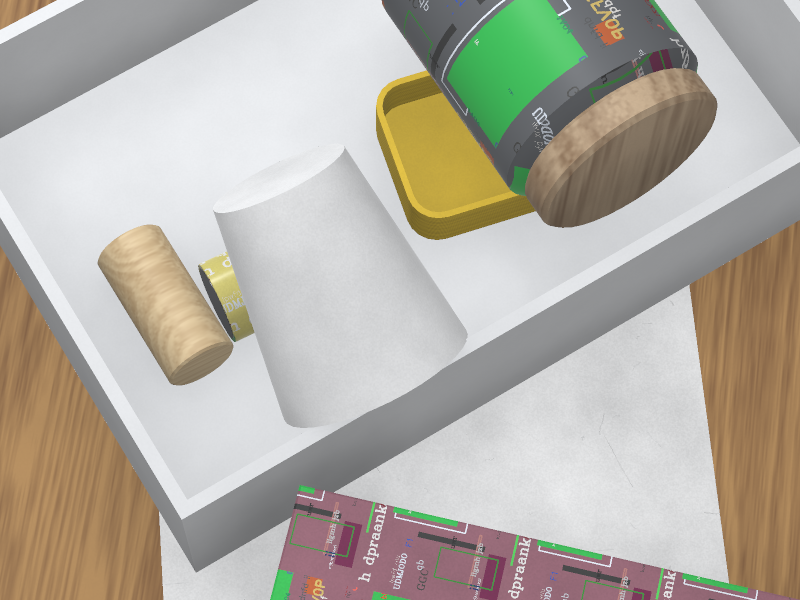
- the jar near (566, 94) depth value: 87.1 cm
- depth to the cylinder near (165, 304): 92.1 cm
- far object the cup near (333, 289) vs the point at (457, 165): the point at (457, 165)
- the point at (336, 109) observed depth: 98.1 cm
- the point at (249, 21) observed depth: 99.5 cm
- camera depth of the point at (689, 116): 89.3 cm
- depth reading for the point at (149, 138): 97.6 cm
